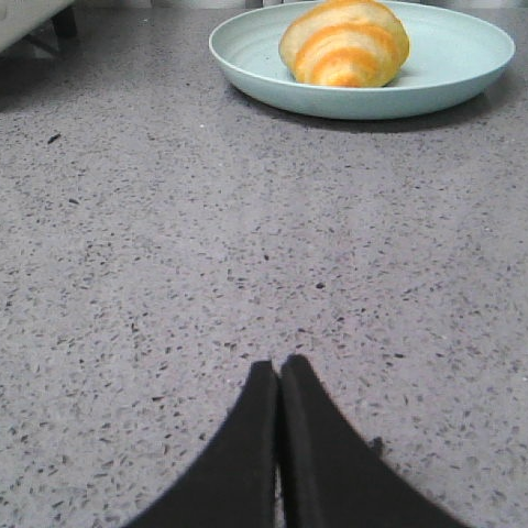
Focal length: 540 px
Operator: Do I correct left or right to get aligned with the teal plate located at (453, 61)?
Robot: right
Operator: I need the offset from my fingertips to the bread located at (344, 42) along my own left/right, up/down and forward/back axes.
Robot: right 4.0 cm, up 7.5 cm, forward 24.8 cm
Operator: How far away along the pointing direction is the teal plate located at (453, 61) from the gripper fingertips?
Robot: around 31.0 cm
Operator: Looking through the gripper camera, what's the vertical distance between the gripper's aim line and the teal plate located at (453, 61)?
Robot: up 6.3 cm
